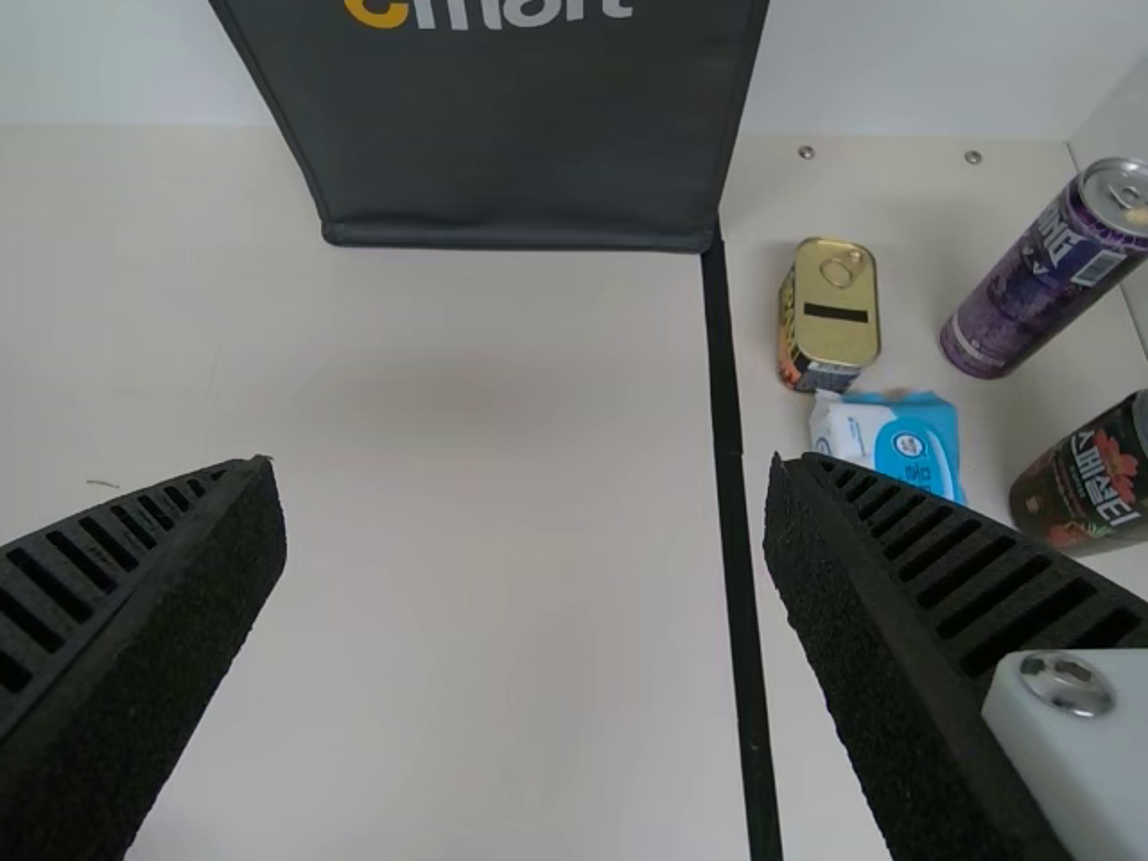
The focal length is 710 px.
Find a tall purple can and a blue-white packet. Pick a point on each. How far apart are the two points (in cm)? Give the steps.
Tall purple can: at (1086, 241), depth ≈ 38.1 cm
Blue-white packet: at (903, 438), depth ≈ 42.3 cm
Gap across the image ≈ 13.6 cm
Depth gap = 42.3 - 38.1 = 4.2 cm
Total distance = √(gap across the image² + depth gap²) = √(13.6² + 4.2²) = 14.2 cm
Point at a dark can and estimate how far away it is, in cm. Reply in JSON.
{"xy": [1082, 497], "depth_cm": 39.5}
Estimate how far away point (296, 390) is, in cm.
48.8
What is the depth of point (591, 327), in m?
0.516
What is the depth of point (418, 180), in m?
0.493
